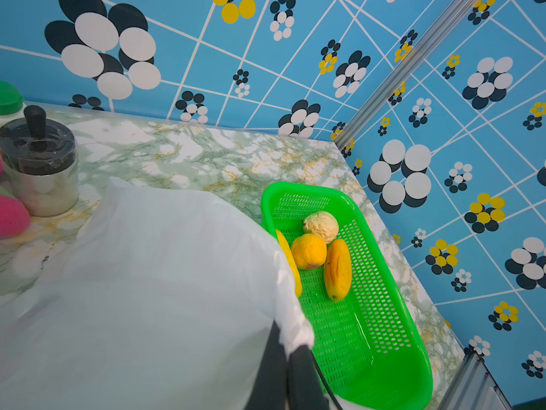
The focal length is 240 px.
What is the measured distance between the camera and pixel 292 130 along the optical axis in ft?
2.533

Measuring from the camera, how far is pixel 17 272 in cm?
30.4

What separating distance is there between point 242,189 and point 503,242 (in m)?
0.655

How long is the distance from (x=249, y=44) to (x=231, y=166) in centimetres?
24.3

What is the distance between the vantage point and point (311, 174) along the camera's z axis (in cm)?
71.0

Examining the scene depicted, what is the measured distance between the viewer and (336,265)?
500 mm

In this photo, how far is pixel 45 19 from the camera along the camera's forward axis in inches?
14.00

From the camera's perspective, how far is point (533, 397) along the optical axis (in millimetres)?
575

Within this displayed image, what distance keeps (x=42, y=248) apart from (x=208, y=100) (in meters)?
0.393

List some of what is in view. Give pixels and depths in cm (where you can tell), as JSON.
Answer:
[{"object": "white plastic bag", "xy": [129, 289]}, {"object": "metal jar", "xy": [39, 165], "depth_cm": 27.5}]

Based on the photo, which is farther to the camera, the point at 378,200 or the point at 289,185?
the point at 378,200

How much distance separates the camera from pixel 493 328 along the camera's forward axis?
620mm

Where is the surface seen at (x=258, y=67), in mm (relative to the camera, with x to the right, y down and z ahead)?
(-31, -297, 545)

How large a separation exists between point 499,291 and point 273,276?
77.6cm

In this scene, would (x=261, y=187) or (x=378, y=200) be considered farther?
(x=378, y=200)

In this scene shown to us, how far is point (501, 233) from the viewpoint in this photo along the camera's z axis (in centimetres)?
58.7

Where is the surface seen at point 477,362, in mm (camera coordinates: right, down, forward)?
(531, 380, 628)

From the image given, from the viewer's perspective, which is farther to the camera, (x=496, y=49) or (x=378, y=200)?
(x=378, y=200)
